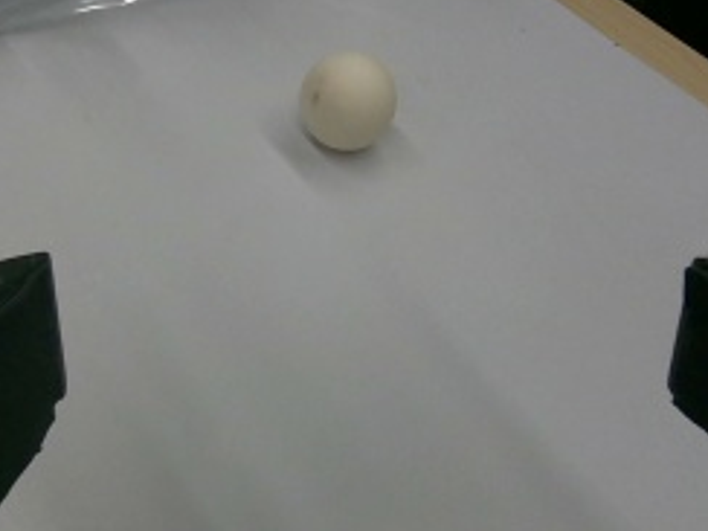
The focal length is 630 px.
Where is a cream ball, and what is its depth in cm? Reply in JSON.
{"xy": [346, 100], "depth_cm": 24.2}
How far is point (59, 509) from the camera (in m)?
0.164
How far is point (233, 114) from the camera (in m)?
0.271
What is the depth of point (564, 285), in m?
0.244
